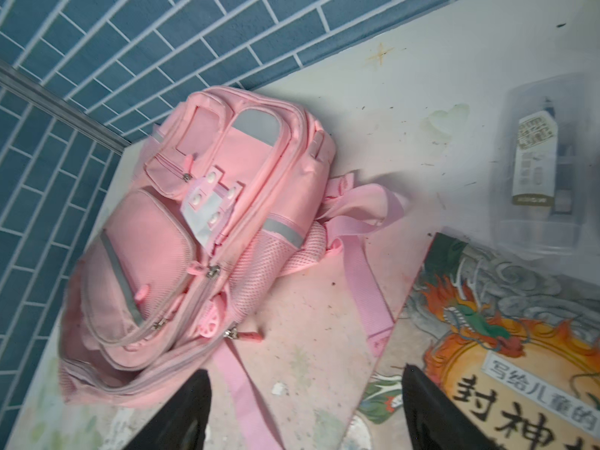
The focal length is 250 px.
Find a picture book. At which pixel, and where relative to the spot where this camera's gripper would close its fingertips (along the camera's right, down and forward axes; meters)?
[520,370], offset (0.143, 0.034, 0.067)

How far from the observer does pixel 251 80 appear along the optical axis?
476mm

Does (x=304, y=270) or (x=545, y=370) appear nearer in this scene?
(x=545, y=370)

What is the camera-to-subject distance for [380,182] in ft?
0.854

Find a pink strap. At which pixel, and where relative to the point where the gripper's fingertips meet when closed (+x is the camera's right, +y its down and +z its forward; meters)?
(360, 272), offset (0.058, -0.012, 0.144)

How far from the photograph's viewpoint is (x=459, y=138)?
23.6 cm

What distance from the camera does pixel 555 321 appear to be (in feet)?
0.521

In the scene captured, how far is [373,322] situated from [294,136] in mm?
186

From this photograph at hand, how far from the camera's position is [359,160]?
28.3 cm

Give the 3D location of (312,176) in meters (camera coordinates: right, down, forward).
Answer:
(0.012, -0.042, 0.239)

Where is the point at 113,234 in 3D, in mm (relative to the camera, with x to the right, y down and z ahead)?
(-289, 14, 393)

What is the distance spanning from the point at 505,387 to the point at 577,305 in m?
0.067

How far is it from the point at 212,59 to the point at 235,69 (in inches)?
1.59

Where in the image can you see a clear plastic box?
(540, 167)

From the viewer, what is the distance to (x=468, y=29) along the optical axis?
0.274 meters

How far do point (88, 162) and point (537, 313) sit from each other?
875mm

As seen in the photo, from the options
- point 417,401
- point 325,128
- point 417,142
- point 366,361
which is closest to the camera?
point 417,401

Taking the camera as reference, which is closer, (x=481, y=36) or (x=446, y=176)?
(x=446, y=176)

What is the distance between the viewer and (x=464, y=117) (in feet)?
0.790

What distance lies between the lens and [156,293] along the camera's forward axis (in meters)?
0.293
